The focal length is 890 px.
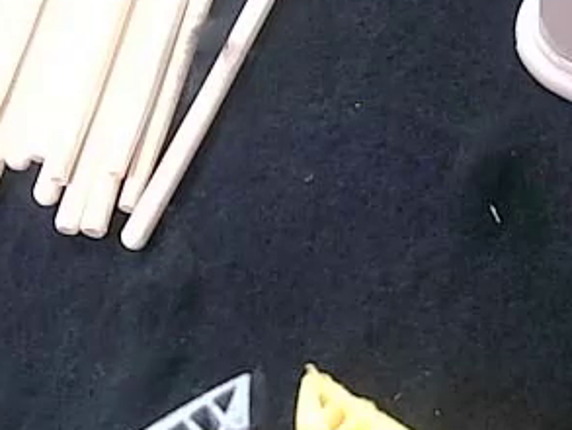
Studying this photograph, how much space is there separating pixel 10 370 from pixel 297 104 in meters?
0.083

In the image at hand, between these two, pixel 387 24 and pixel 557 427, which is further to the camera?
pixel 387 24

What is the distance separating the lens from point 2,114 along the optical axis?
0.683 ft

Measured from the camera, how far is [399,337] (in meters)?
0.173

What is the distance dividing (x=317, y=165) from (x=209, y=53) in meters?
0.039

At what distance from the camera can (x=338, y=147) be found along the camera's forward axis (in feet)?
0.631

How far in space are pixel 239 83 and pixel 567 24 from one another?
72mm

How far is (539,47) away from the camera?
0.629ft

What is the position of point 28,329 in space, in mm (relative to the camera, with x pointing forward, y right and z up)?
(187, -54, -24)

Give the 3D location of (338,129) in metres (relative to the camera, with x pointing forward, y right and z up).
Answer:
(0.194, 0.012, 0.019)

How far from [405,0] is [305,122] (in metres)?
0.038

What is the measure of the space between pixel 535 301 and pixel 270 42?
8.5 centimetres

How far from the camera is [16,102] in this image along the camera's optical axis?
20.9 cm

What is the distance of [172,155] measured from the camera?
198 millimetres

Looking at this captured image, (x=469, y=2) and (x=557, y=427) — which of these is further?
(x=469, y=2)

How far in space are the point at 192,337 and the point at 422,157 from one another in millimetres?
61

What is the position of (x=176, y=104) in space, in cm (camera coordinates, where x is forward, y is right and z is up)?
(20.2, -2.5, 2.5)

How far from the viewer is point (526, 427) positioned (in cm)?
16.3

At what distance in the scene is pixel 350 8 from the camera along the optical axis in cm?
20.7

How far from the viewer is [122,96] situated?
205mm
